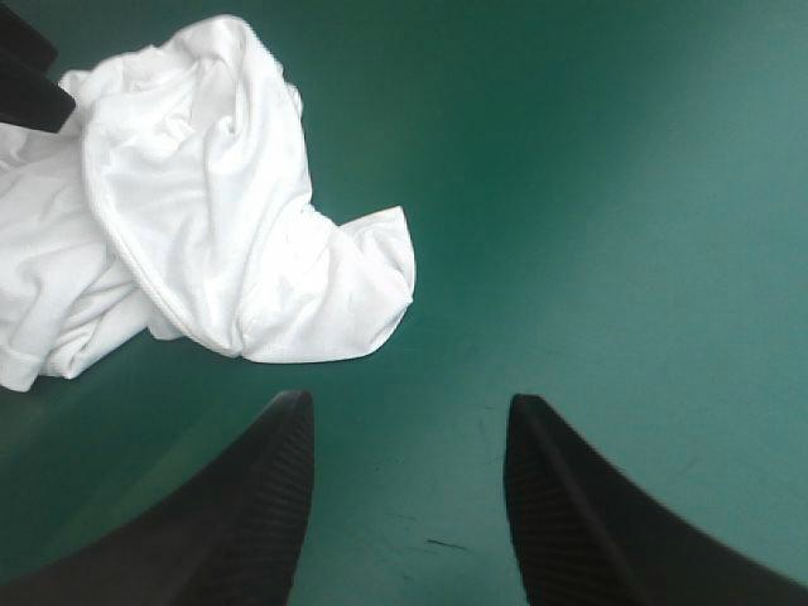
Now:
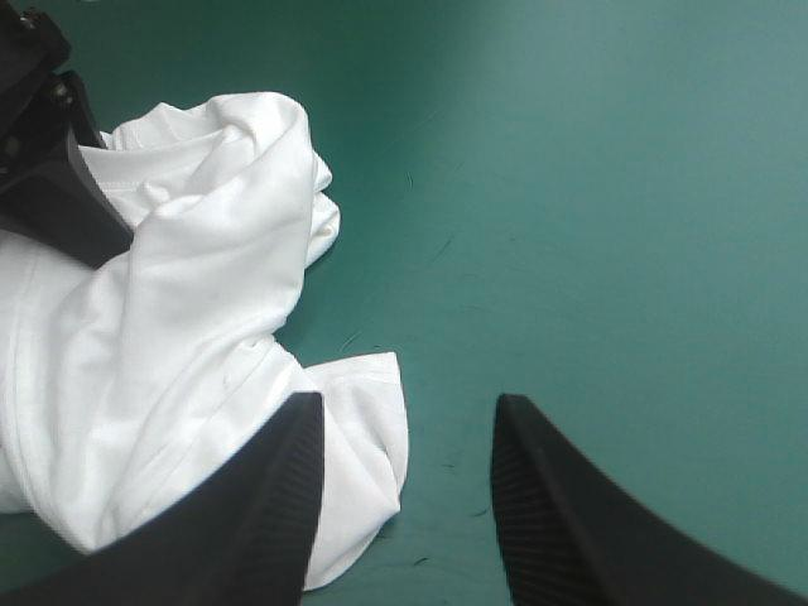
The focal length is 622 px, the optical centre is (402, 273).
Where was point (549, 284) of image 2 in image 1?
[790, 550]
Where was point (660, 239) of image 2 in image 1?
out of view
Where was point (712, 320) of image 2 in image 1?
out of view
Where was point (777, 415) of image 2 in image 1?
out of view
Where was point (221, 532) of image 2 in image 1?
on the gripper
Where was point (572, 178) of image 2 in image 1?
out of view
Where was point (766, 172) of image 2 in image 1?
out of view
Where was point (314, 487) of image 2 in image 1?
on the gripper
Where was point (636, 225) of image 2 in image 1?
out of view
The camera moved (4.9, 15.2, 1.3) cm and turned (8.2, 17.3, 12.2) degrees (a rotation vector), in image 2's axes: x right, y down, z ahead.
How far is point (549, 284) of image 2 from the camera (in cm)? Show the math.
Match in image 1: (790, 550)
Lens distortion: small
Without the rotation = (790, 550) rotated by (-8.2, -17.3, -12.2) degrees = (633, 550)
Parallax in y = 550 − 284 = 266 px
Pixels from centre = 550 − 273 = 277 px
Depth = (focal length × move down − pixels from centre × move ahead) / parallax = (622 × 15.2 − 277 × 1.3) / 266 = (9454.4 − 360.1) / 266 = 9094.3 / 266 = 34.2 cm
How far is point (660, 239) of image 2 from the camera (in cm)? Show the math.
Match in image 1: out of view, so can't triangulate
Estimated depth ≈ 36.9 cm
